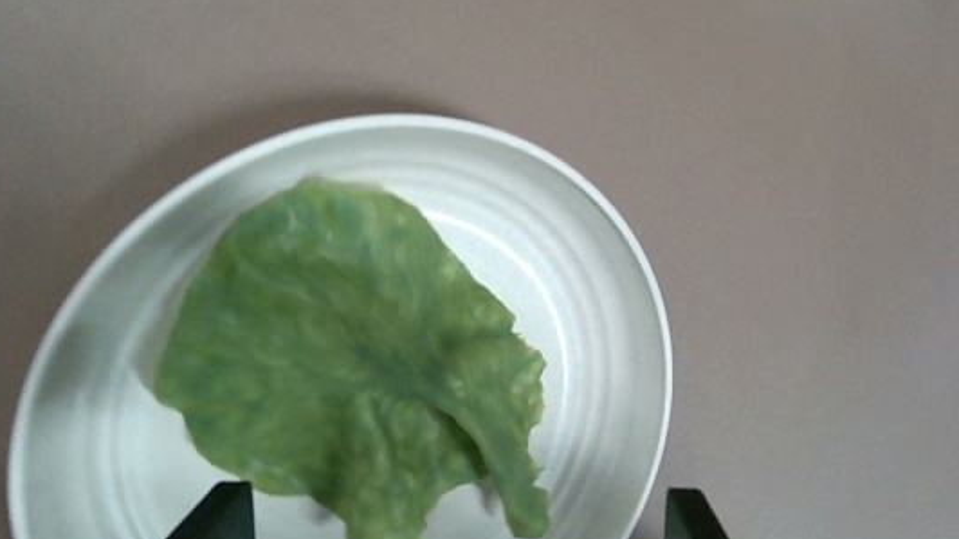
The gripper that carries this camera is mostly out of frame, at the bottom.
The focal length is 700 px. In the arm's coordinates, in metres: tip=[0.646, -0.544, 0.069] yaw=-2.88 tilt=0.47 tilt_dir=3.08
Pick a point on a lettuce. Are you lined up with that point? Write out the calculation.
Lettuce: at (347, 366)
Going straight down, the gripper lands at: (387, 418)
Error right in the image ~ -0.011 m
Error up in the image ~ 0.020 m
Image right, in the arm's axes = (cos(yaw), sin(yaw)) = (cos(-2.88), sin(-2.88)) = (-0.966, -0.259)
Image up, in the arm's axes = (-sin(yaw), cos(yaw)) = (0.259, -0.966)
Move = error right * image right + error up * image up = -0.011 * (-0.966, -0.259) + 0.020 * (0.259, -0.966) = (0.016, -0.016) m
Goal = tip + move = (0.646, -0.544) + (0.016, -0.016) = (0.662, -0.560) m
Length of the move = sqrt(0.016**2 + (-0.016)**2) = 0.023 m
Lined up (within 0.02 m)? 0.023 >= 0.02, so no
